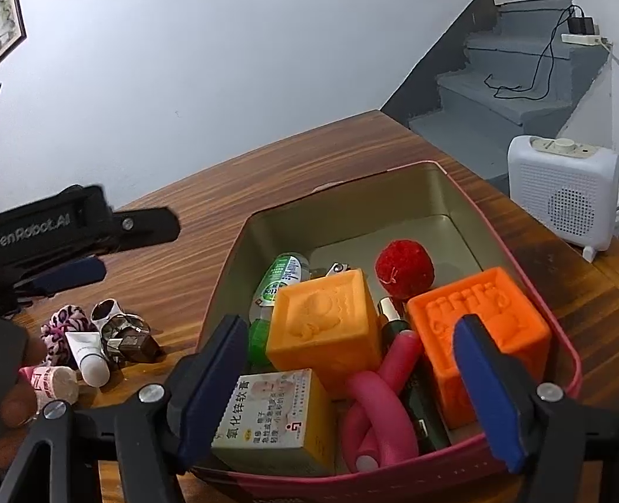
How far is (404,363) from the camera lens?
6.71 inches

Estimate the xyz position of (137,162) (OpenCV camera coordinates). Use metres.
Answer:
(-1.044, -0.508, 1.957)

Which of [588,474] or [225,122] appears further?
[225,122]

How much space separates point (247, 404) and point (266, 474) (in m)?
0.04

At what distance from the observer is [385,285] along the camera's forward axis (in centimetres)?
24.0

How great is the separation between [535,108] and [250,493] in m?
1.27

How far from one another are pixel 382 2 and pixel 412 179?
1.71 m

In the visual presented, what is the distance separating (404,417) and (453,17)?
2.01 metres

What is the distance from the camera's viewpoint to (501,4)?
4.543 ft

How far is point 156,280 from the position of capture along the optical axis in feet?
1.38

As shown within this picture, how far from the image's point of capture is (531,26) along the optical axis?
3.913ft

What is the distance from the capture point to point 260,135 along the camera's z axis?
1.89 metres

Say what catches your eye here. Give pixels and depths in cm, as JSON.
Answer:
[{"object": "medicine box", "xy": [269, 419], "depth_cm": 15.1}, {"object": "pink curler", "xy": [380, 401], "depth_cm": 15.1}, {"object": "white heater", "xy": [562, 189], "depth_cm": 53.7}]

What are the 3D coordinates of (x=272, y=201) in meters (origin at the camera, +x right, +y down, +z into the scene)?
(-0.051, -0.068, 0.493)

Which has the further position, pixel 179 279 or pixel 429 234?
pixel 179 279

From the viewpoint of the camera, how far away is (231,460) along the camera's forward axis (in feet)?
0.50

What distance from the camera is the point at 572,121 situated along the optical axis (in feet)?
3.05

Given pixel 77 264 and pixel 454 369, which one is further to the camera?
pixel 77 264
